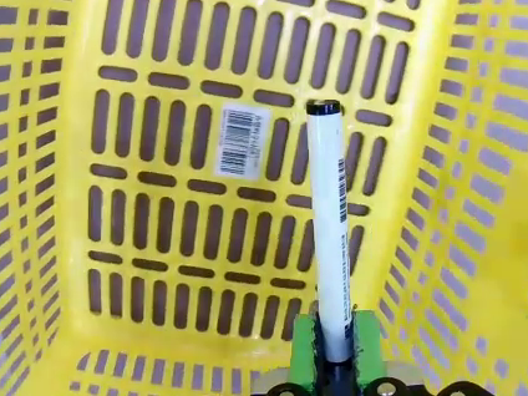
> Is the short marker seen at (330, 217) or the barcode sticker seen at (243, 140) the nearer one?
The short marker
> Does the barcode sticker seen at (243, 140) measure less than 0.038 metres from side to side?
Yes
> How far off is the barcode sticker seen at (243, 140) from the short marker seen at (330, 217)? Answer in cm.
12.3 centimetres
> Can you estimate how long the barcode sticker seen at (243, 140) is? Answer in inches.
1.5 inches
